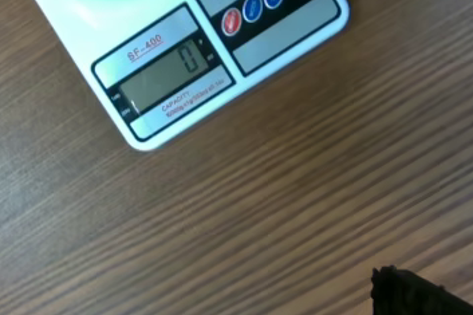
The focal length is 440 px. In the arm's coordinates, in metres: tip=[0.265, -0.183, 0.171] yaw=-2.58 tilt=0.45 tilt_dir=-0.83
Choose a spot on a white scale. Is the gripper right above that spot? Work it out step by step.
White scale: pixel (180, 26)
Where the gripper would land: (206, 184)
Offset right in the image ≈ -0.015 m
Offset up in the image ≈ 0.094 m
Image right, in the arm's axes = (cos(yaw), sin(yaw)) = (cos(-2.58), sin(-2.58)) = (-0.846, -0.533)
Image up, in the arm's axes = (-sin(yaw), cos(yaw)) = (0.533, -0.846)
Move = offset right × image right + offset up × image up = -0.015 × (-0.846, -0.533) + 0.094 × (0.533, -0.846) = (0.063, -0.072) m
Target = tip + move = (0.265, -0.183) + (0.063, -0.072) = (0.328, -0.255) m
Length of the move = √(0.063² + (-0.072)²) = 0.096 m
Lined up (within 0.02 m)? 0.096 ≥ 0.02, so no
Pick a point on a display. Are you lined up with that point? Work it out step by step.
Display: pixel (180, 65)
Where the gripper would land: (206, 184)
Offset right in the image ≈ -0.015 m
Offset up in the image ≈ 0.072 m
Image right, in the arm's axes = (cos(yaw), sin(yaw)) = (cos(-2.58), sin(-2.58)) = (-0.846, -0.533)
Image up, in the arm's axes = (-sin(yaw), cos(yaw)) = (0.533, -0.846)
Move = offset right × image right + offset up × image up = -0.015 × (-0.846, -0.533) + 0.072 × (0.533, -0.846) = (0.051, -0.053) m
Target = tip + move = (0.265, -0.183) + (0.051, -0.053) = (0.316, -0.236) m
Length of the move = √(0.051² + (-0.053)²) = 0.074 m
Lined up (within 0.02 m)? 0.074 ≥ 0.02, so no
